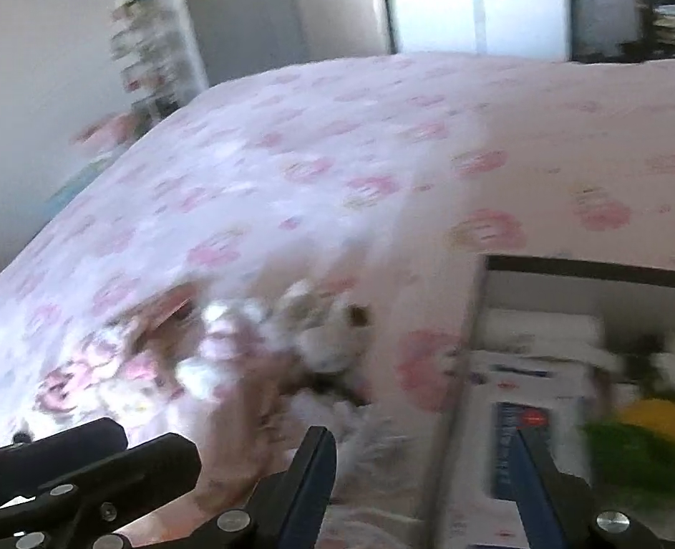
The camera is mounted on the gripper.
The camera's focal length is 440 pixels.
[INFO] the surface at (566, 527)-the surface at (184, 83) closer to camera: the surface at (566, 527)
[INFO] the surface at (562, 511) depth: 7 cm
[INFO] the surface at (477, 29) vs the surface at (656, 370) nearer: the surface at (656, 370)
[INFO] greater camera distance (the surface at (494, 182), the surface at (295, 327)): the surface at (494, 182)
